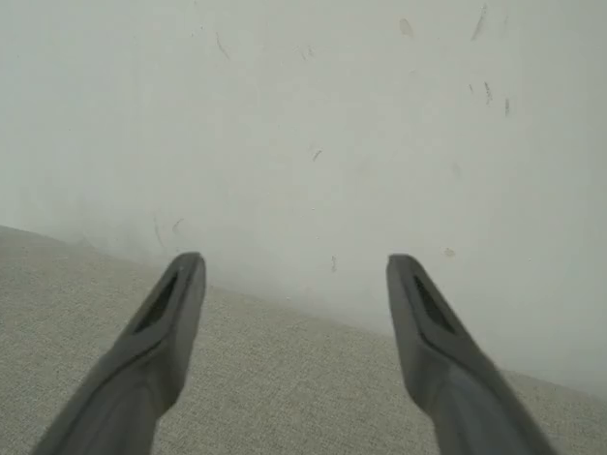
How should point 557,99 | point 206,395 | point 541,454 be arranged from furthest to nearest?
1. point 557,99
2. point 206,395
3. point 541,454

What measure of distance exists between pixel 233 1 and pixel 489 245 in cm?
35.2

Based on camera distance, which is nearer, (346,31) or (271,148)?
(346,31)

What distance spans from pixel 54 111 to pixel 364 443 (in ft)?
1.914

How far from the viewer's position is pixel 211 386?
343 millimetres

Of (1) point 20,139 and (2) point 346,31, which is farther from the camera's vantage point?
(1) point 20,139

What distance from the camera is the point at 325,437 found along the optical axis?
1.018 ft

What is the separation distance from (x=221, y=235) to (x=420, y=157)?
0.905 ft

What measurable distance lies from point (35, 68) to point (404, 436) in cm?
62.8

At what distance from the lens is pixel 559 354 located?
19.11 inches

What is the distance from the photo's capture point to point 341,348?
0.405 m

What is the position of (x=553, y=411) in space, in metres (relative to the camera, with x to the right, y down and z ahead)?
(0.183, 0.135, 0.355)

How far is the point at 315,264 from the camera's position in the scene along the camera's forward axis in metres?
0.567

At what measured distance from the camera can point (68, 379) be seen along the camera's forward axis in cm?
33.4

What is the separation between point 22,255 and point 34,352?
0.608 feet

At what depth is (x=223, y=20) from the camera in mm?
484

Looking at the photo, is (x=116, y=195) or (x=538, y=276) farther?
(x=116, y=195)

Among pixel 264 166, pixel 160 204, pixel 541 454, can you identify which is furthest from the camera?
pixel 160 204

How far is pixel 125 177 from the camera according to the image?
0.638 meters

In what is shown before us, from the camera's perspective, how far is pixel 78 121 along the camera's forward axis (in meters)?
0.629

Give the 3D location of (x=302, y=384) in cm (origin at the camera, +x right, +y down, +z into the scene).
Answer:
(-0.1, 11.5, 35.5)

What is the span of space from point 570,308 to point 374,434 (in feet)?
0.851

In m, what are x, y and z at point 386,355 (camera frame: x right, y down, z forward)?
(0.069, 0.108, 0.407)
